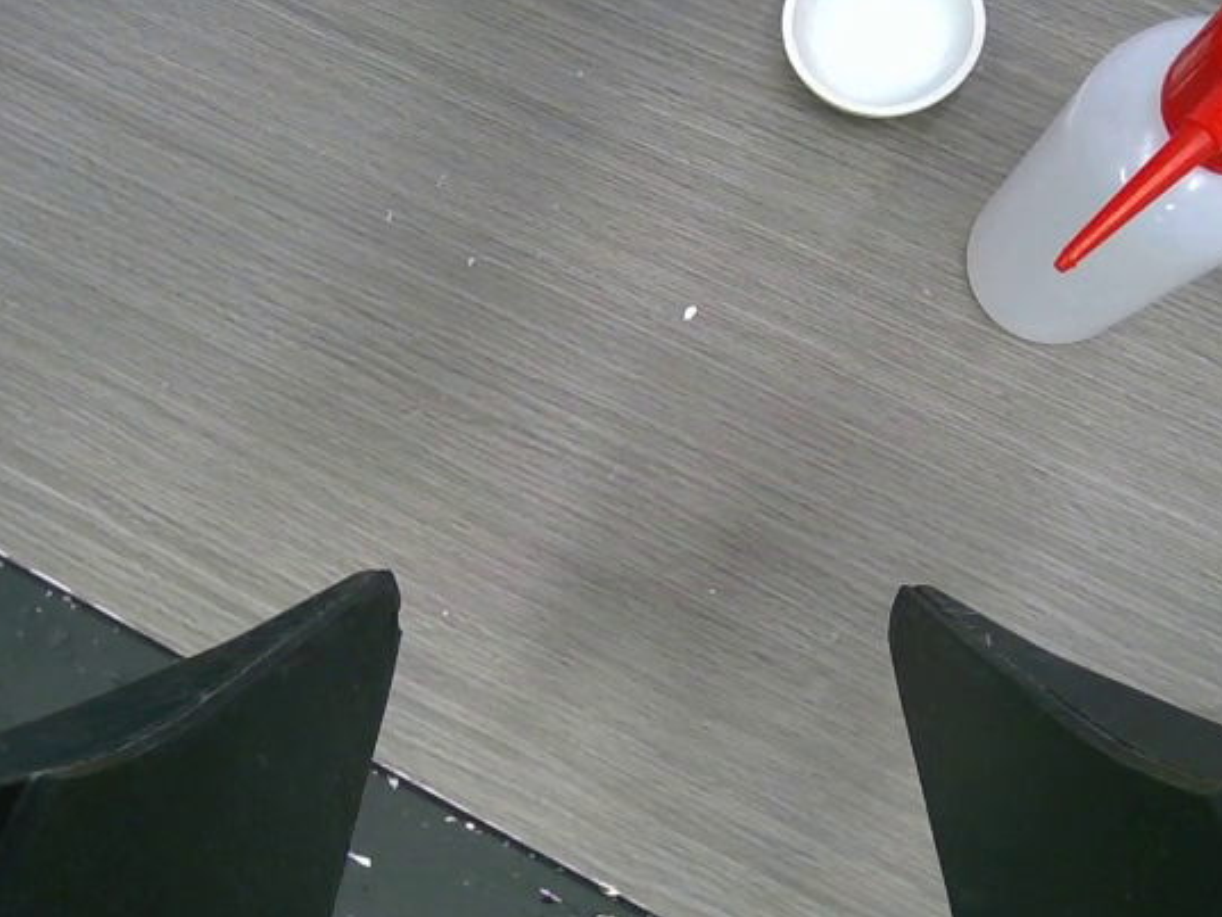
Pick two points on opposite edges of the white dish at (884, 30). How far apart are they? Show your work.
Actual size: about 6.5 cm
Opposite edges: (783, 38), (984, 38)
Size in pixels = 984 - 783 = 201 px
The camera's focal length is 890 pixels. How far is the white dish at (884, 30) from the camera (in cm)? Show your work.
Depth = focal length * actual size / size in pixels = 890 * 6.5 / 201 = 28.8 cm
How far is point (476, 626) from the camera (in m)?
0.310
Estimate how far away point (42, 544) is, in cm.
32.2
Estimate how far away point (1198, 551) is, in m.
0.297
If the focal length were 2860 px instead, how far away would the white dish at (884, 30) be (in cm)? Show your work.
Depth = focal length * actual size / size in pixels = 2860 * 6.5 / 201 = 92.5 cm
